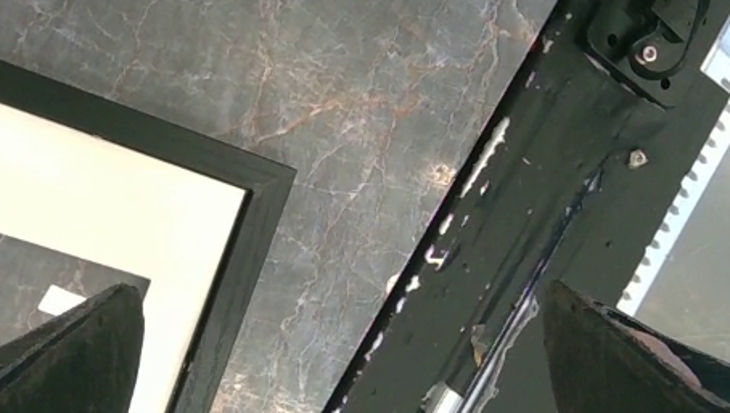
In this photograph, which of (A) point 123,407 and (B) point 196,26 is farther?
(B) point 196,26

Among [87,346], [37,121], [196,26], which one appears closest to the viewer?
[87,346]

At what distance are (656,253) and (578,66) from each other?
11.4cm

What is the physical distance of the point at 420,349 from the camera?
0.350 m

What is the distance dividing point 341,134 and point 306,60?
0.123ft

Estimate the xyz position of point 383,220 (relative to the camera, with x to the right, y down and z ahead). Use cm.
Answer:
(0.9, 0.7, 33.7)

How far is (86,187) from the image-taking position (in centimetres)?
28.7

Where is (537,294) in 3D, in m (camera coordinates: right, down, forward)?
(0.090, 0.046, 0.364)

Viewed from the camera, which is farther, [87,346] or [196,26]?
[196,26]

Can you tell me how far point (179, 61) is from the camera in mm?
299

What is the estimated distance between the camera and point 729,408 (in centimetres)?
8.1

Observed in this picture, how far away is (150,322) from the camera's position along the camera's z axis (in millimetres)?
301

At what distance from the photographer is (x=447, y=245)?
348mm

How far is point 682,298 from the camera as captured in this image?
39.6 centimetres

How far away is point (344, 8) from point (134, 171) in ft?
0.392

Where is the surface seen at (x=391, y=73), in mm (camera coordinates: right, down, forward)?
(12, -63, 330)

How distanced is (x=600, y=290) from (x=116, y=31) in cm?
27.3

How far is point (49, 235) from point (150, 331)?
5.9 centimetres

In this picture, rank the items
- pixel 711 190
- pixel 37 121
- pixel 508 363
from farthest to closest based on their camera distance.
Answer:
pixel 711 190 > pixel 508 363 > pixel 37 121

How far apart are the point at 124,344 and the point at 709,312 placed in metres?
0.365

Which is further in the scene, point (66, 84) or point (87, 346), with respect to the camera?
point (66, 84)

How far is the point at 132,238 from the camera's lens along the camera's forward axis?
11.61 inches

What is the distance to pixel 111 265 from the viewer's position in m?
0.295
